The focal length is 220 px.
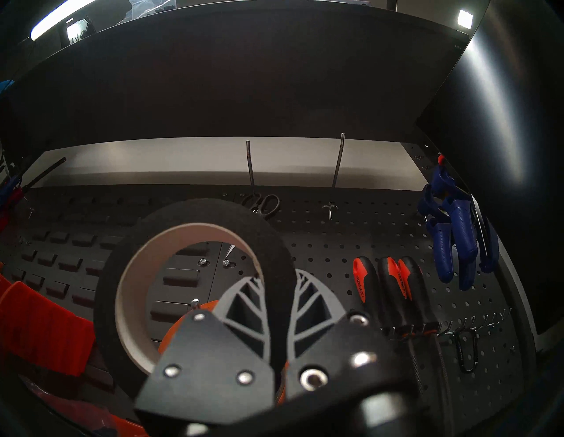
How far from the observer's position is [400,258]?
12.55 inches

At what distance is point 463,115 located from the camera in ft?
0.80

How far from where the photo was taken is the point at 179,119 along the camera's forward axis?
0.52 m

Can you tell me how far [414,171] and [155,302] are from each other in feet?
2.53

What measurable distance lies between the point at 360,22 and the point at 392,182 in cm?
43.3

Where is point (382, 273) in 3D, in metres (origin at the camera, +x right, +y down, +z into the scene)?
(0.139, 0.077, 0.277)

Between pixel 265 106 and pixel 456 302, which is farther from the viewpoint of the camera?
pixel 265 106

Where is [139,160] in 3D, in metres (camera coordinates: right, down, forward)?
(-0.496, -0.201, 0.716)

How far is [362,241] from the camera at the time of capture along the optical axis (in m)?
0.34

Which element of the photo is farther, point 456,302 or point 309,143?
point 309,143

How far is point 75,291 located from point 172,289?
0.555ft

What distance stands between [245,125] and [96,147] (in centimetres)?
75.7

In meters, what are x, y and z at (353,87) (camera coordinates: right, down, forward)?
(0.169, -0.290, 0.450)

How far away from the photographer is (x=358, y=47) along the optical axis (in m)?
0.39

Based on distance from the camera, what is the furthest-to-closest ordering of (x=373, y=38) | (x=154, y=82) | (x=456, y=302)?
(x=154, y=82) → (x=373, y=38) → (x=456, y=302)

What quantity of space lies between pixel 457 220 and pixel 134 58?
669mm

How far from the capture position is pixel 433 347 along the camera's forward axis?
21.0 centimetres

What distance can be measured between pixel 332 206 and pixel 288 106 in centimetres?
27.9

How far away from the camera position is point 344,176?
2.127 ft

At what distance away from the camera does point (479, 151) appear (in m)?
0.22

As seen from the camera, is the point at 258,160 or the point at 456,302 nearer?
the point at 456,302

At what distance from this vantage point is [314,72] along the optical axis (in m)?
0.43

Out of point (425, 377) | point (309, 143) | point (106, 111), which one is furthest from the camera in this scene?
point (309, 143)
